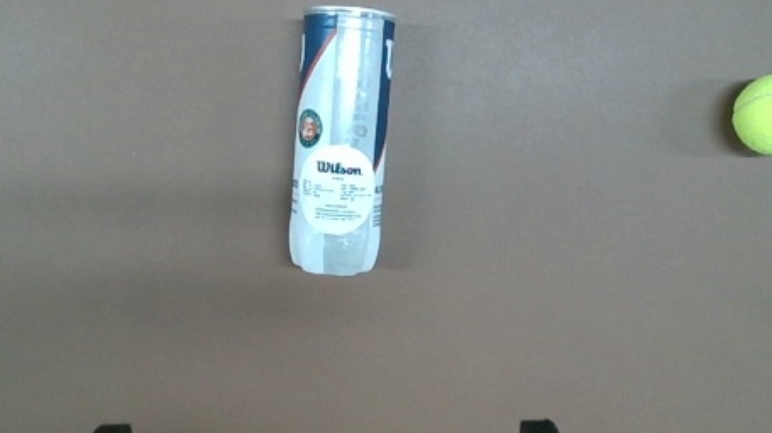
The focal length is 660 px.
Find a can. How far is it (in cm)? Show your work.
Position in the image: (342, 137)
Opposite edges: (330, 275), (350, 7)
Size in pixels = sqrt((350 - 330)**2 + (275 - 7)**2) = 269 px
Physical size ~ 20.9 cm
Distance from the camera = focal length * physical size / size in pixels = 660 * 20.9 / 269 = 51.3 cm
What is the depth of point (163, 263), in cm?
59.7
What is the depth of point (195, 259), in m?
0.595
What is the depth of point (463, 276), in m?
0.589
